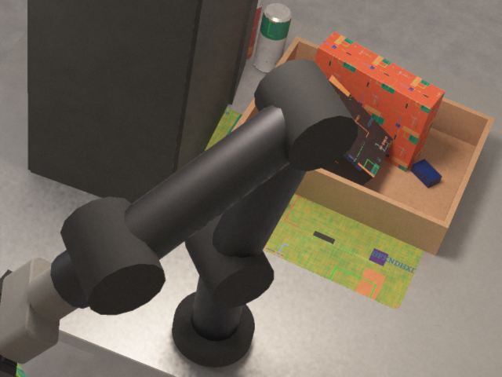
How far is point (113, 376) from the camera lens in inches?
92.67

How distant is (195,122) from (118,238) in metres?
0.52

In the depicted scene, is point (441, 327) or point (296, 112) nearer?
point (296, 112)

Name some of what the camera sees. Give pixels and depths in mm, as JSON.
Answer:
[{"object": "can", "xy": [272, 36], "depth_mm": 1987}, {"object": "block", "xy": [426, 173], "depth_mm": 1918}]

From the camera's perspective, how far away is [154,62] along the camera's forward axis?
1539 mm

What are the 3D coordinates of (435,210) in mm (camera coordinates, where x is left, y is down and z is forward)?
(-325, 39, 1887)

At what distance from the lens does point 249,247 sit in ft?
4.73

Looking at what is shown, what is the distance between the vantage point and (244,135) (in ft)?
4.21

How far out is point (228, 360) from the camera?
1601mm

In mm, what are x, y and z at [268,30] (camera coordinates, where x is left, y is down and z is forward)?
(-33, -292, 1980)

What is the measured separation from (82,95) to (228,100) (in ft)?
1.33

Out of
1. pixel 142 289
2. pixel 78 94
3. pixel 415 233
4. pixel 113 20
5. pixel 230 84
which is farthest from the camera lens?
pixel 230 84

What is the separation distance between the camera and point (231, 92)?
6.431 feet

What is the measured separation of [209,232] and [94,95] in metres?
0.30

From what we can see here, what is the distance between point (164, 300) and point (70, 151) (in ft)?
0.95

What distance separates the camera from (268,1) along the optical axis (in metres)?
3.29

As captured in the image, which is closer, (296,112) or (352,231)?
(296,112)

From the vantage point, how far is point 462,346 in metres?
1.71
